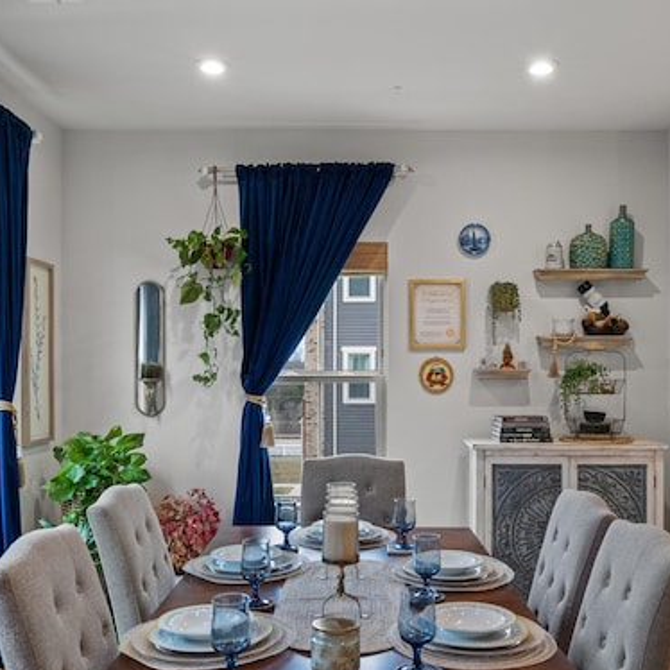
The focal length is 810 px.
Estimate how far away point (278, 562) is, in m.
2.42
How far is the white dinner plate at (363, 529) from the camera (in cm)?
285.2
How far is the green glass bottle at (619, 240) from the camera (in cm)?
448.4
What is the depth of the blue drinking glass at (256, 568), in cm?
202.7
